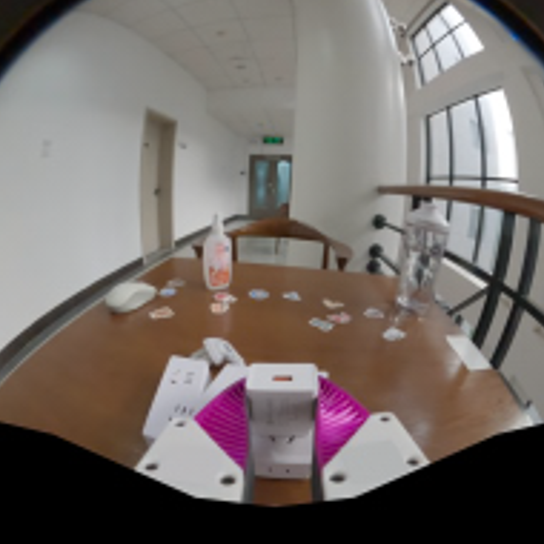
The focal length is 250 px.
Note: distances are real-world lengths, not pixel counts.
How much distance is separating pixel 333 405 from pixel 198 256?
0.858m

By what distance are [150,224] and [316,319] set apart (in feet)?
11.705

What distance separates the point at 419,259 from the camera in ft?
1.248

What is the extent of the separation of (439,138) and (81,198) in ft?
22.474

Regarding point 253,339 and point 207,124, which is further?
point 207,124

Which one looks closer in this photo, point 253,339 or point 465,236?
point 253,339

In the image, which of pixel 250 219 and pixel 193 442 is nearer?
pixel 193 442

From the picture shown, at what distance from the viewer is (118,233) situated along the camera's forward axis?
2.440 meters

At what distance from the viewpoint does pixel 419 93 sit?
415.0 cm

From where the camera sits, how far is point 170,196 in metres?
3.486

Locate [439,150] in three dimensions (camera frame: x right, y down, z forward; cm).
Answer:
(399.4, -296.8, 443.8)

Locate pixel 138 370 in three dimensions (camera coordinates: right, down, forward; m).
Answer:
(-0.159, 0.116, 0.251)

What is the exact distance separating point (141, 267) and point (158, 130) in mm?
2089

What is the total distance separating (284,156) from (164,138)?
4.391 meters

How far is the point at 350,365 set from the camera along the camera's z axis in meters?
0.289

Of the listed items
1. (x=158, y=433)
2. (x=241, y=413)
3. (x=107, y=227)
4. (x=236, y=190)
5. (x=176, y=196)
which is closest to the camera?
(x=241, y=413)

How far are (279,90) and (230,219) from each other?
12.436 ft

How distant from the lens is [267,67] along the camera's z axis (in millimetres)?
3154

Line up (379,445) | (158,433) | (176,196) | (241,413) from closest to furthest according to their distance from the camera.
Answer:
(379,445), (241,413), (158,433), (176,196)

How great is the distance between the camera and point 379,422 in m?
0.086

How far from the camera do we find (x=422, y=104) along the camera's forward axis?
4.315 meters

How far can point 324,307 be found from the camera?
44.1cm

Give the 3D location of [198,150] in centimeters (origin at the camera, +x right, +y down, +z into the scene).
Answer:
(-140.4, -234.7, 427.4)
